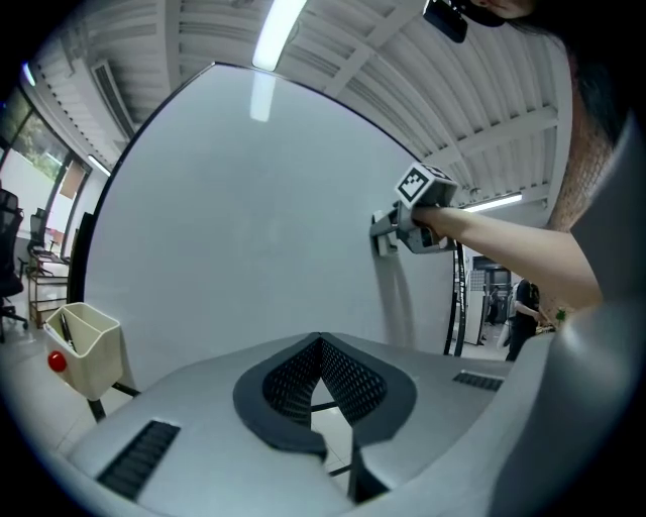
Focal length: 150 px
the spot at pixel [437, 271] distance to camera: 52.6 cm
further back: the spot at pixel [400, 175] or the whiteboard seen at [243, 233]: The spot at pixel [400, 175]
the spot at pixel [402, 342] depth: 38.4 cm
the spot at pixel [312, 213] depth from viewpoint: 29.6 cm
